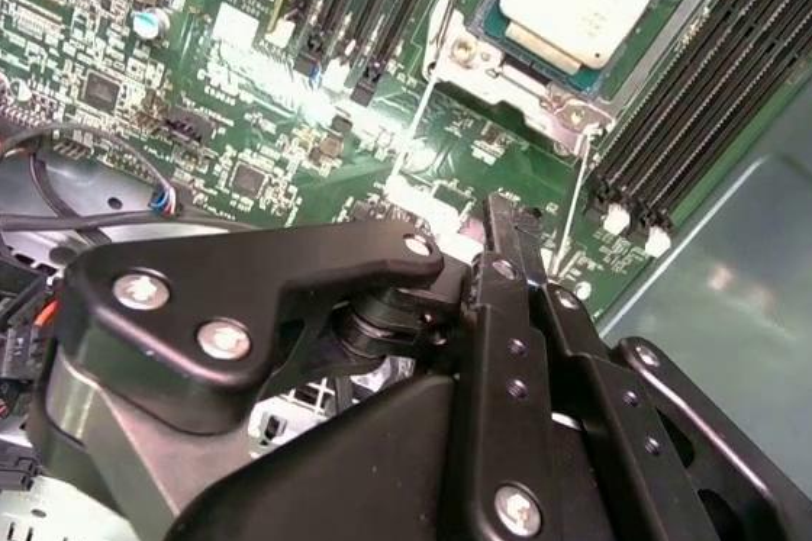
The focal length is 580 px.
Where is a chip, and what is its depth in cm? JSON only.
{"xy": [100, 93], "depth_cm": 20.7}
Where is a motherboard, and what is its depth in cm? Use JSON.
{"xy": [309, 71], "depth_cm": 18.6}
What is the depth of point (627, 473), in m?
0.08
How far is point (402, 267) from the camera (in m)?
0.11
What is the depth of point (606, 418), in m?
0.09
